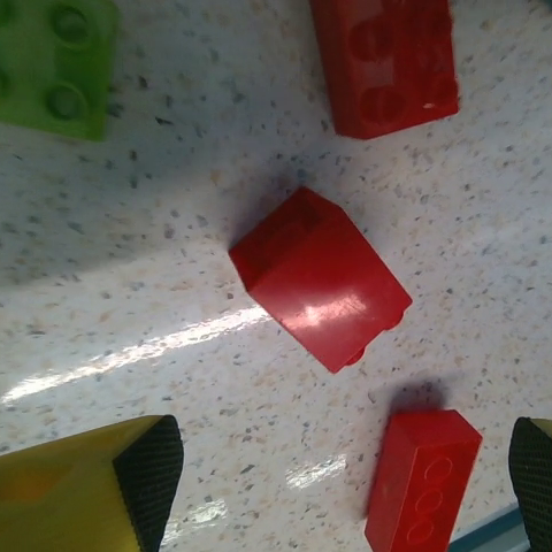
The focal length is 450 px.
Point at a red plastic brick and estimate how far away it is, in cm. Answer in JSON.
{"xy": [307, 265], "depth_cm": 11.4}
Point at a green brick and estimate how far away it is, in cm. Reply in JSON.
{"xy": [41, 52], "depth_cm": 9.6}
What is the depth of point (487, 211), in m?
0.167
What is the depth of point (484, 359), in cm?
19.5
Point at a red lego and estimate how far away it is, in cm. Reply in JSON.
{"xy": [386, 48], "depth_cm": 11.3}
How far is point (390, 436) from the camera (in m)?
0.181
